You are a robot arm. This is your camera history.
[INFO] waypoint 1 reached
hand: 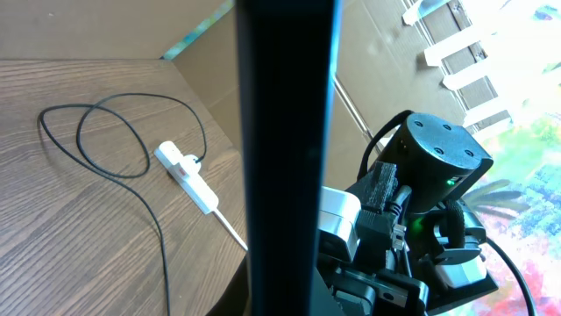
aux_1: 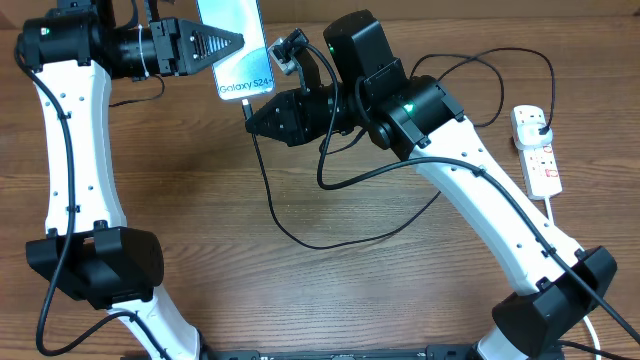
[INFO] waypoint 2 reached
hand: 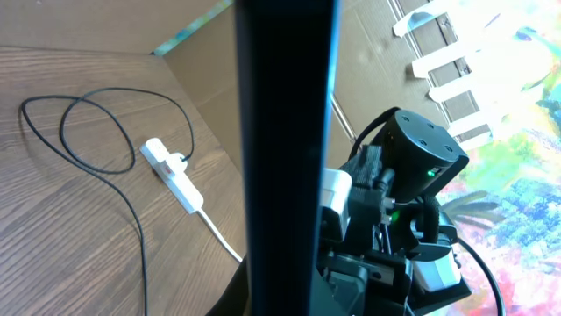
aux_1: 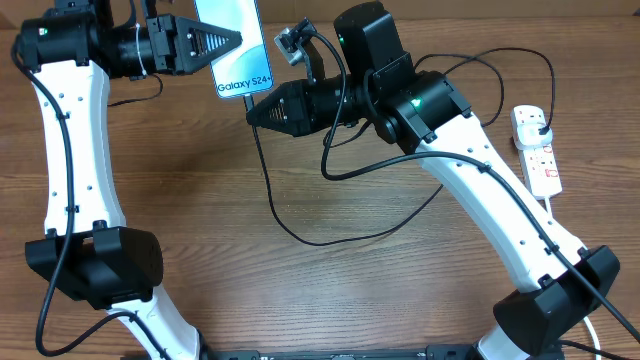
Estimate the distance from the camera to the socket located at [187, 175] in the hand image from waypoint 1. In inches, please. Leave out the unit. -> 26.4
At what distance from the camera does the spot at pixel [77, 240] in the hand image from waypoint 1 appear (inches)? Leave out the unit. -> 17.0
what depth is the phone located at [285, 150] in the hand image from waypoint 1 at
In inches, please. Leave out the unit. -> 1.9
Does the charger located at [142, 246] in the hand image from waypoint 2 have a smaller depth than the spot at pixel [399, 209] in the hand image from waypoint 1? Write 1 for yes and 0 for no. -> 0
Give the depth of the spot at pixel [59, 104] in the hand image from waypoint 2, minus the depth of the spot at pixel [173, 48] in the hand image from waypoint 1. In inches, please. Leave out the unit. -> -15.9
